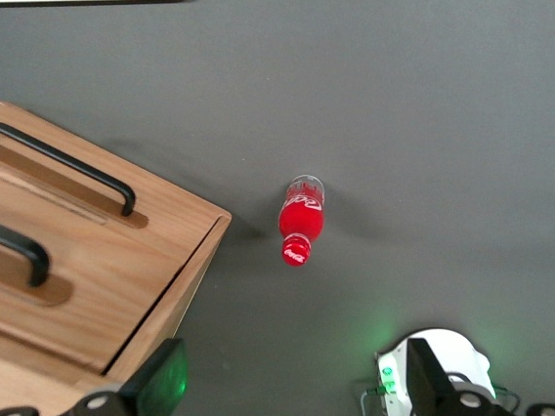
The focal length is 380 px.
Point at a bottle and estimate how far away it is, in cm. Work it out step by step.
Position in the image: (301, 220)
Edge pixels: (278, 219), (322, 221)
Apparent size = √((322 − 278)² + (221 − 219)²) = 44 px
Real size ≈ 5.0 cm
Distance = focal length × real size / apparent size = 380 × 5.0 / 44 = 43.2 cm
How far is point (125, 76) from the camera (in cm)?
48.2
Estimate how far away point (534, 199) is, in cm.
54.1
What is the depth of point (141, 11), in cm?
45.1
